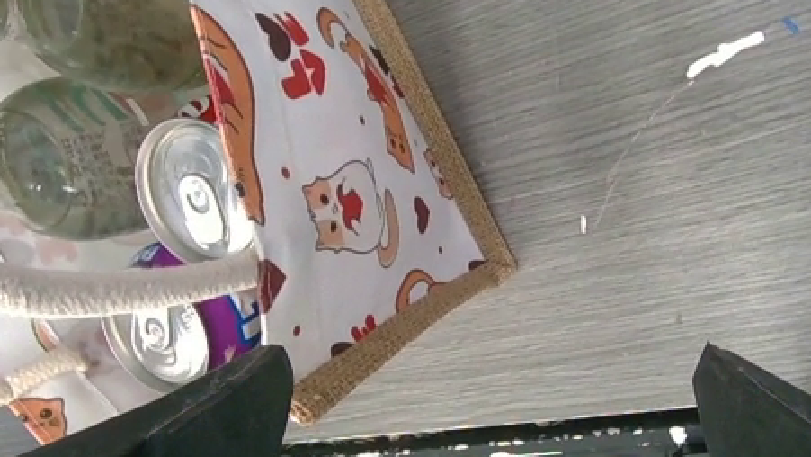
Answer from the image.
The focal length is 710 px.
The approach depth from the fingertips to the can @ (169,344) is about 7.4 cm.
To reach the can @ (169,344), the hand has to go left.
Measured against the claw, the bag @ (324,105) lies left.
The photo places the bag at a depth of 23.1 cm.
